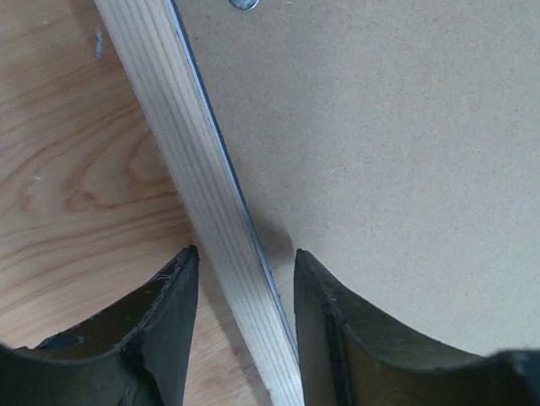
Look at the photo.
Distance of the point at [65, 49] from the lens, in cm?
11.1
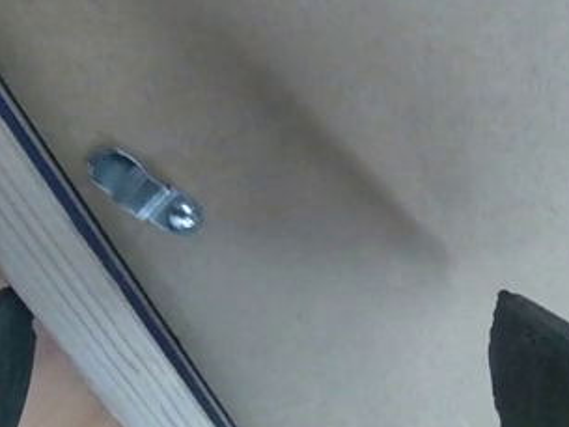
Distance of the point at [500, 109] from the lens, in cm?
15.1
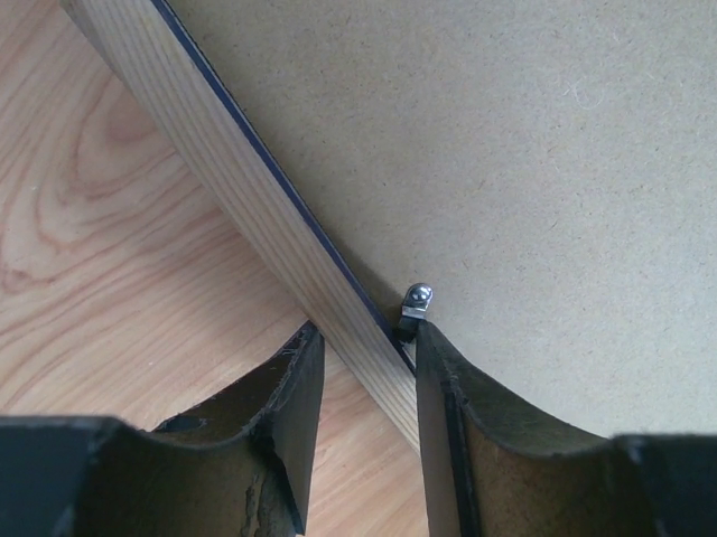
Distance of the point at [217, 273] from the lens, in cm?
14.3
